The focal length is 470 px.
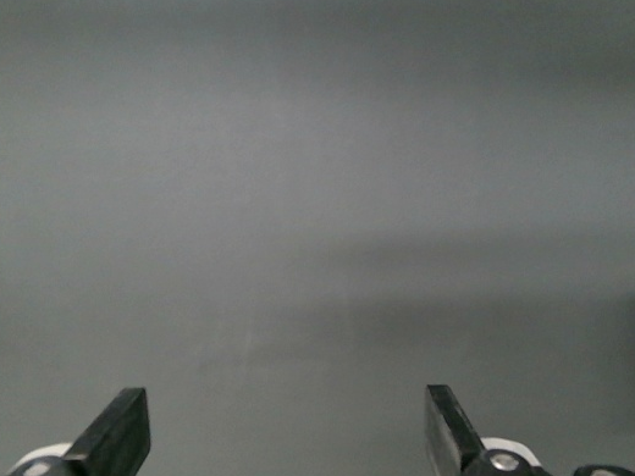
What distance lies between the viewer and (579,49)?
0.46 meters

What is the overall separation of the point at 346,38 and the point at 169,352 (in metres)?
0.37

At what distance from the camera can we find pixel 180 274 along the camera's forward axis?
49.0 centimetres

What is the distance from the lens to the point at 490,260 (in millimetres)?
487

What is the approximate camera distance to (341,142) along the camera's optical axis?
0.47 m

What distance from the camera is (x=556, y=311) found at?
0.49 meters

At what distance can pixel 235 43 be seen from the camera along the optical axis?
0.46 meters

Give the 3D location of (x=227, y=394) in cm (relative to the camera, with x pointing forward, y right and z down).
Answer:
(50.7, -9.6, 16.8)

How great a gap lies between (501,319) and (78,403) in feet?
1.50

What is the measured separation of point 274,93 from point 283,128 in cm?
3.6

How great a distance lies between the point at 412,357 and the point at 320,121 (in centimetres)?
26.1

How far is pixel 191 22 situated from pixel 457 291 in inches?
14.85

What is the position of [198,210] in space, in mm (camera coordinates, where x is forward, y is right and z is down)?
(480, -121, -28)

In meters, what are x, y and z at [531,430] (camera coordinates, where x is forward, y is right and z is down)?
(0.512, 0.233, 0.209)

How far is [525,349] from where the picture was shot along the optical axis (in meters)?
0.50

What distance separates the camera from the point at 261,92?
46.4 cm

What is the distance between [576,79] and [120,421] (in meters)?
0.50

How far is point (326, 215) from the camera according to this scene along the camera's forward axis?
47.7 centimetres
